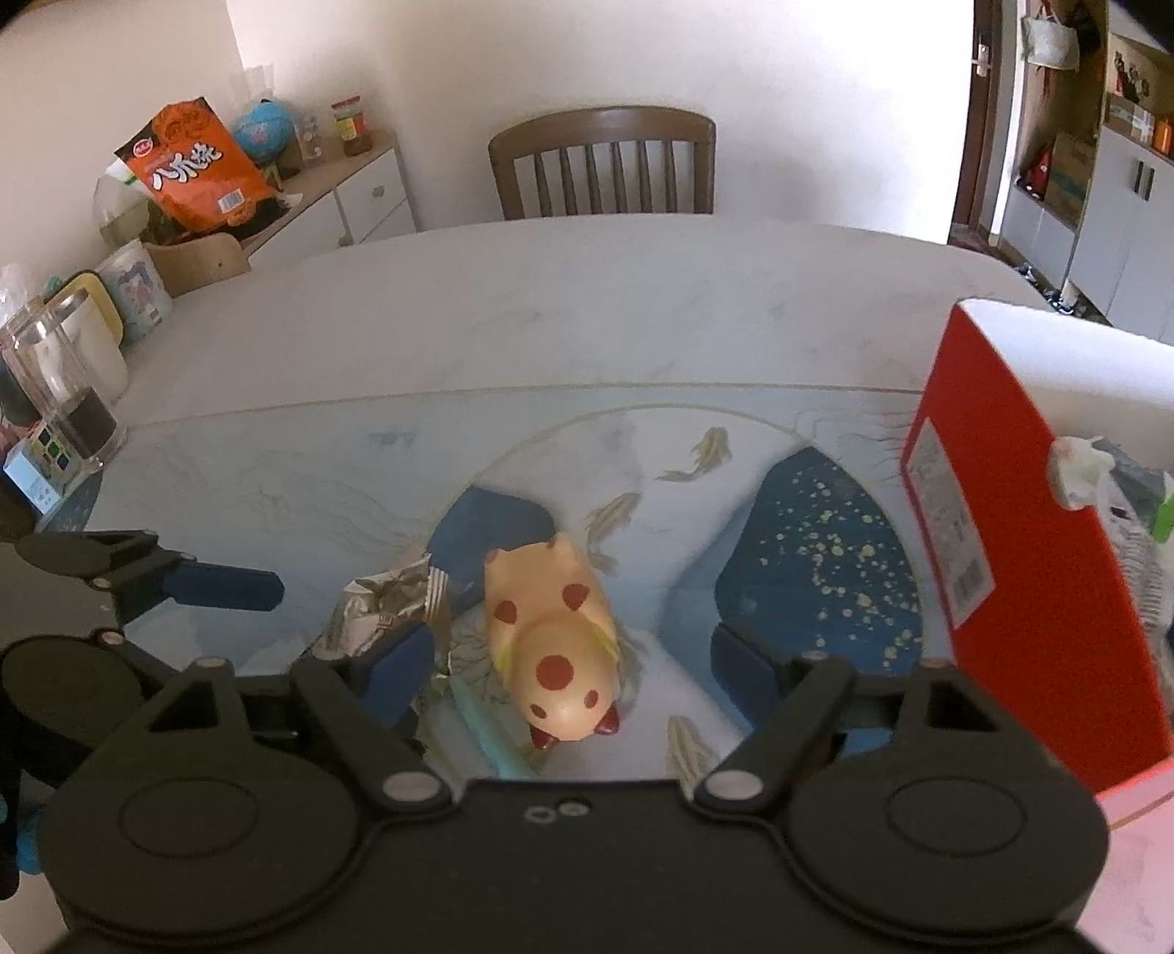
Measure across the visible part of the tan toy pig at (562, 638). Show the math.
Physical span ≈ 4.6 cm
Edges: (491, 654), (614, 627)
Span in the image = sqrt((614 - 491)^2 + (654 - 627)^2) = 126 px
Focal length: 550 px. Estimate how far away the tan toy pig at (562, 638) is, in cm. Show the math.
Distance = focal length * physical span / span in the image = 550 * 4.6 / 126 = 20.1 cm
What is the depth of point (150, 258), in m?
0.546
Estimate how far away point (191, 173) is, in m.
0.530
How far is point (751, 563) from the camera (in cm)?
24.9
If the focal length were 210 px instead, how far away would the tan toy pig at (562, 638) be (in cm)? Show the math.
Distance = focal length * physical span / span in the image = 210 * 4.6 / 126 = 7.7 cm
